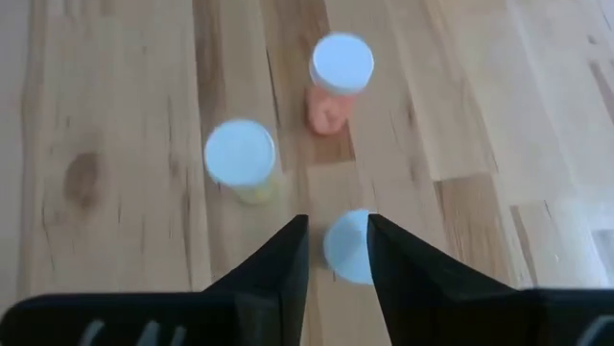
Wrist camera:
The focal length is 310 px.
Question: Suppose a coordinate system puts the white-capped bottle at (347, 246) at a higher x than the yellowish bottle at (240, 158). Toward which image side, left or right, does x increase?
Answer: right

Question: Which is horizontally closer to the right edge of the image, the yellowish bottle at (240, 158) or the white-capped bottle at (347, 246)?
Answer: the white-capped bottle

